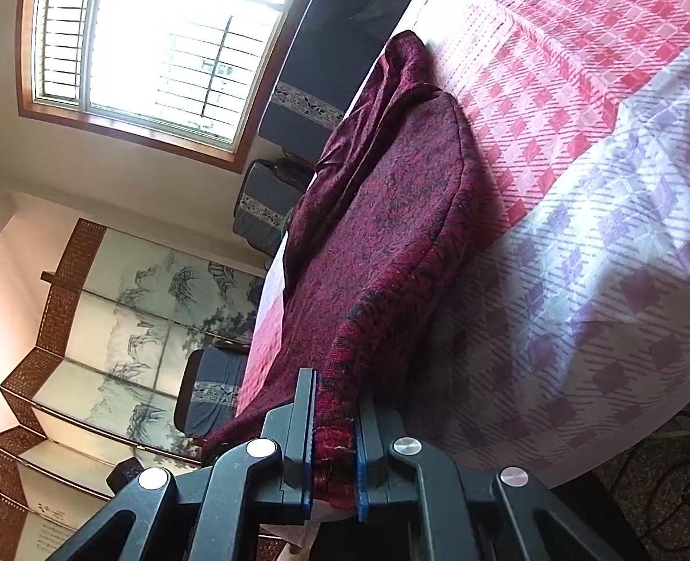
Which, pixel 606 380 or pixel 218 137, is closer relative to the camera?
pixel 606 380

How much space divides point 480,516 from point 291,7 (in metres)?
1.752

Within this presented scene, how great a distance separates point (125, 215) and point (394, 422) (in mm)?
2746

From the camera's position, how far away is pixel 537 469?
0.410 feet

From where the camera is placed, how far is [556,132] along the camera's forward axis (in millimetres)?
146

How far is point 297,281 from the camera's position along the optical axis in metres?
0.564

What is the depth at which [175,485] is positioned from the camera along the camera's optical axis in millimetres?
65

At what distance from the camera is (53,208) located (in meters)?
2.034

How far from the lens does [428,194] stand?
23.6 cm

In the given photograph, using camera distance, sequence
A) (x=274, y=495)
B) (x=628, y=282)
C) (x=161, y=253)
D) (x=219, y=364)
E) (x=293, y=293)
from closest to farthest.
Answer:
1. (x=274, y=495)
2. (x=628, y=282)
3. (x=293, y=293)
4. (x=219, y=364)
5. (x=161, y=253)

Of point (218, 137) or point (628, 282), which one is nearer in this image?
point (628, 282)

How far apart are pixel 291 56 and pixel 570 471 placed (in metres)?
1.626

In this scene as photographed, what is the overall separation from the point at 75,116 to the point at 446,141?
2.500 m

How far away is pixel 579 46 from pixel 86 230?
9.263ft

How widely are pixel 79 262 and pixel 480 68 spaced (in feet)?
8.776

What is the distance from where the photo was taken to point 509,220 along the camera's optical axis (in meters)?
0.171

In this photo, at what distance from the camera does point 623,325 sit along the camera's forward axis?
0.312 ft

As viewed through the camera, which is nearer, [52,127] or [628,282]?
[628,282]

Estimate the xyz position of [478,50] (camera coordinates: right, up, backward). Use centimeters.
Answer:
(11.9, 20.3, -24.7)

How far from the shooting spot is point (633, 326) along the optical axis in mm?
92

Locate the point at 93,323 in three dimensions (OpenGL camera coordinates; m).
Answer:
(-1.720, -0.286, -1.960)

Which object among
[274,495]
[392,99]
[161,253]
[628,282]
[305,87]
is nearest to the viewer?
[274,495]

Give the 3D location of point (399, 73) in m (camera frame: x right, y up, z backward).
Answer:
(0.064, 0.235, -0.350)
